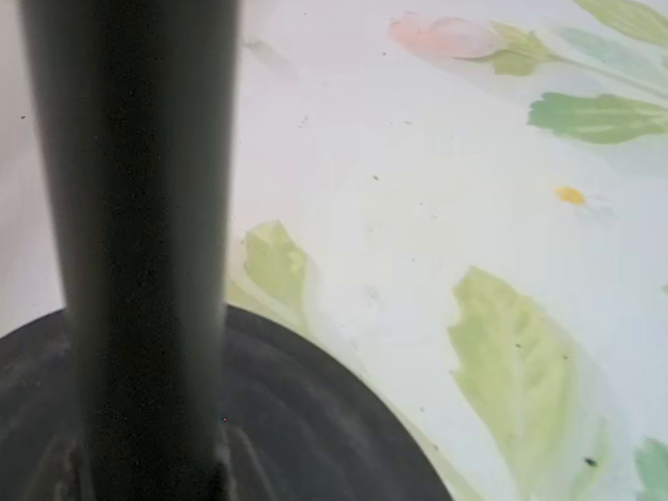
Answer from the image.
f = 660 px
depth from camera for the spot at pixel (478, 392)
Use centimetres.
17.4cm
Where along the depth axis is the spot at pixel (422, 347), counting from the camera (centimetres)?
17.8cm
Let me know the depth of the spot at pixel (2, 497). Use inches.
4.8in
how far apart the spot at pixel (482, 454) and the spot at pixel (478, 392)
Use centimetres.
1.4cm
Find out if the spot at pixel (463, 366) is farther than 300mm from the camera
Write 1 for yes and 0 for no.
0
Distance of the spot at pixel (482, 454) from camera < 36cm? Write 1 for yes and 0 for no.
1
